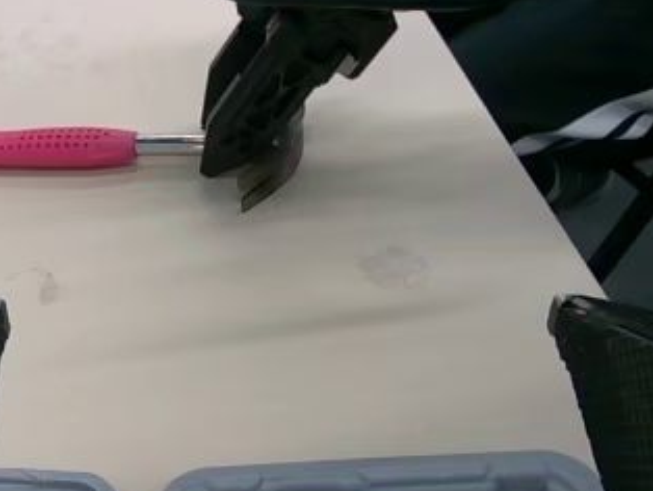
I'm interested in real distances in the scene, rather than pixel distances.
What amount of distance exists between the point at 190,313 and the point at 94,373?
0.043 m

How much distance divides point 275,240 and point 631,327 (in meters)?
0.254

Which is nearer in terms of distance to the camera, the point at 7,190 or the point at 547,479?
the point at 547,479

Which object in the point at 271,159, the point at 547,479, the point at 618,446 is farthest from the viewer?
the point at 271,159

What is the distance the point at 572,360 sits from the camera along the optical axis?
105mm

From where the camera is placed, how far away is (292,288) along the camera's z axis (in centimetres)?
31.9

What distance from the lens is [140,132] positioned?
1.337 feet

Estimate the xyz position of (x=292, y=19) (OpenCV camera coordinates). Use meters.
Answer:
(-0.014, -0.085, 0.309)

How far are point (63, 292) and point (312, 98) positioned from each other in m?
0.167

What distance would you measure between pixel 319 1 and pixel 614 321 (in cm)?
22.1

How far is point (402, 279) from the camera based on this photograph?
0.321 meters

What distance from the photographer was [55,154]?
0.381 m

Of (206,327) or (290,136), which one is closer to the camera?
(206,327)

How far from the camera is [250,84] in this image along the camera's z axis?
33.2 cm

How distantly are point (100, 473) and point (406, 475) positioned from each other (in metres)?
0.100

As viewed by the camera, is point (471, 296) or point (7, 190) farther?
point (7, 190)

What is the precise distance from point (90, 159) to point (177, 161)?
0.042 metres

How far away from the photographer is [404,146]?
385mm

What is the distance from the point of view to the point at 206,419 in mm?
273

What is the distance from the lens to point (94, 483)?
0.735 feet

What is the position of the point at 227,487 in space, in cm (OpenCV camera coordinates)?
(-2.8, 6.6, 22.2)

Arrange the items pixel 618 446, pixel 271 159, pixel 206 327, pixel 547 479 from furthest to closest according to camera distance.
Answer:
pixel 271 159 → pixel 206 327 → pixel 547 479 → pixel 618 446

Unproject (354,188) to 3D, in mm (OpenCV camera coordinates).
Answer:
(11, -25, 363)
